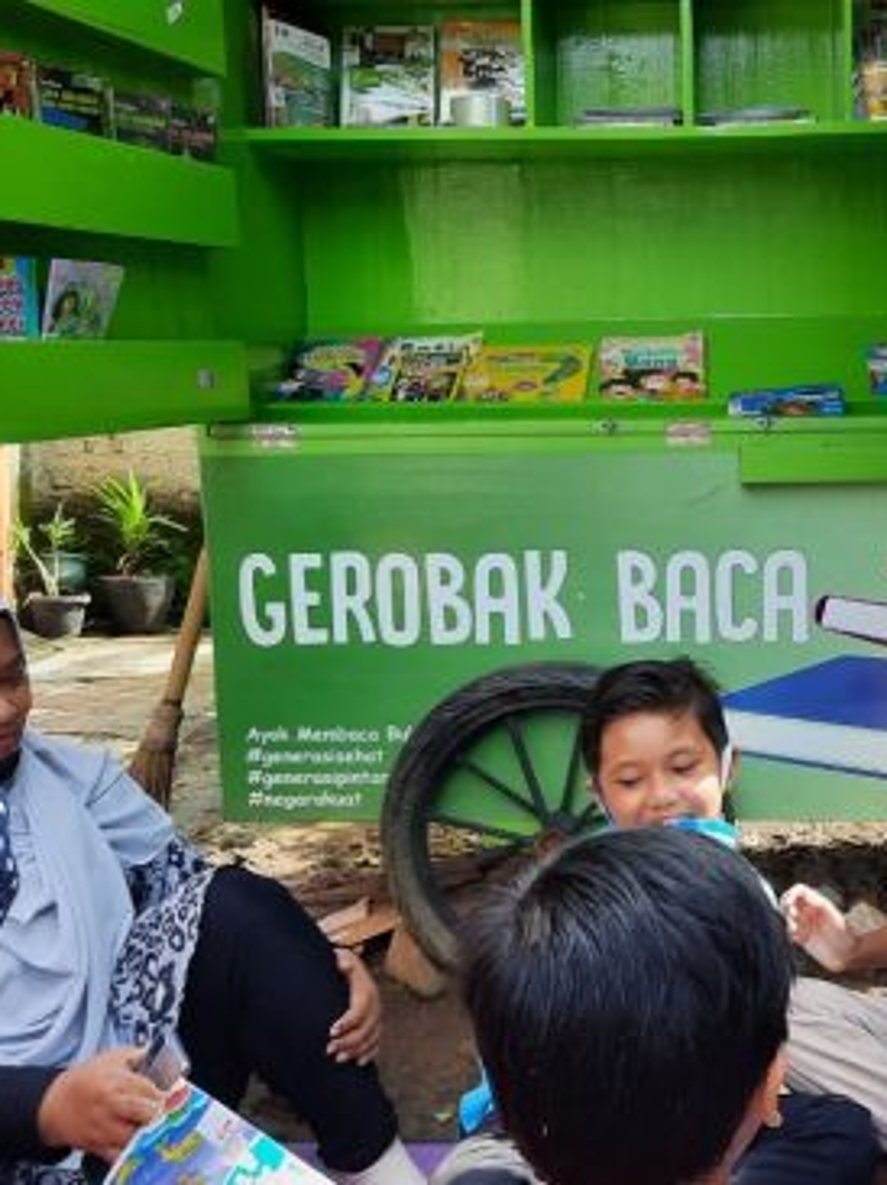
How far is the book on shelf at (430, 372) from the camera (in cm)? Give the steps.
Endpoints: (365, 395), (481, 336)
Physical span ~ 32.2 cm
Span in pixels = sqrt((481 - 365)**2 + (395 - 336)**2) = 130 px
Focal length ~ 1530 px
Distance from the camera = focal length * physical span / span in pixels = 1530 * 32.2 / 130 = 379.0 cm
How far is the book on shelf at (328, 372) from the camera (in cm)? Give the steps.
Endpoints: (275, 397), (382, 340)
Physical span ~ 30.1 cm
Span in pixels = sqrt((382 - 275)**2 + (397 - 340)**2) = 121 px
Distance from the camera = focal length * physical span / span in pixels = 1530 * 30.1 / 121 = 380.6 cm
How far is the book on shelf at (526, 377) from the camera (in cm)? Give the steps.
Endpoints: (466, 373), (590, 373)
Physical span ~ 30.6 cm
Span in pixels = 590 - 466 = 124 px
Distance from the camera = focal length * physical span / span in pixels = 1530 * 30.6 / 124 = 377.6 cm
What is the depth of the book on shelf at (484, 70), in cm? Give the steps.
Endpoints: (504, 18), (504, 123)
Physical span ~ 25.3 cm
Span in pixels = 123 - 18 = 105 px
Distance from the camera = focal length * physical span / span in pixels = 1530 * 25.3 / 105 = 368.7 cm
